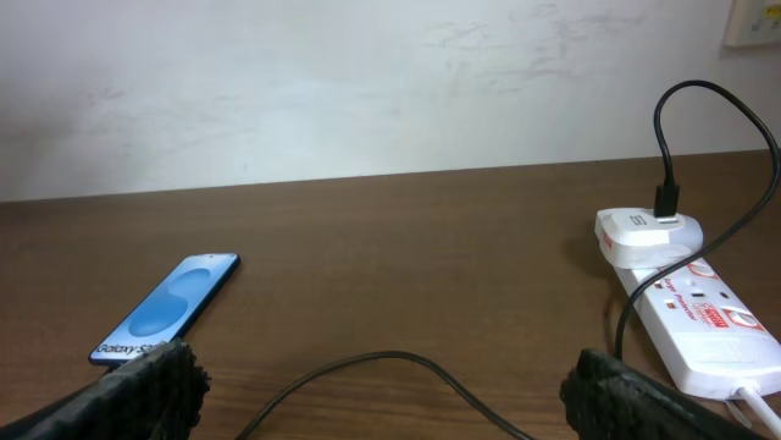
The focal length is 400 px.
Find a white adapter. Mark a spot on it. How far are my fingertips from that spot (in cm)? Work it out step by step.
Where the fingertips would meet: pixel (386, 364), depth ≈ 9.5 cm
White adapter: pixel (647, 242), depth ≈ 31.2 cm
Ahead = object depth − fingertip depth = 31.2 − 9.5 = 21.7 cm
Right of the fingertips ≈ 20.7 cm
Down from the fingertips ≈ -1.6 cm
Distance = √(ahead² + right² + down²) = √(21.7² + 20.7² + (-1.6)²) = 30.0 cm
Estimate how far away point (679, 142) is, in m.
0.56
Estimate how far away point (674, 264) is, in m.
0.31
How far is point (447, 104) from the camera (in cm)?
57.1
